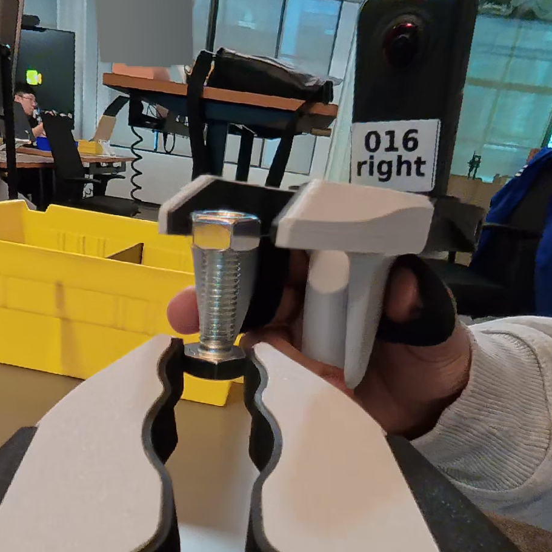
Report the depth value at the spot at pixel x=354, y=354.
~14.9 centimetres
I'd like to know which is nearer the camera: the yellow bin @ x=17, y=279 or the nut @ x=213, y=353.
The nut
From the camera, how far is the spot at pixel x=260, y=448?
~10.0 centimetres
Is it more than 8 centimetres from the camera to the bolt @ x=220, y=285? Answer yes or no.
Yes
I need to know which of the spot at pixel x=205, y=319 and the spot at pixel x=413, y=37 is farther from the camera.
The spot at pixel x=413, y=37
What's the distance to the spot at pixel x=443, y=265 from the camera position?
~239.2 centimetres
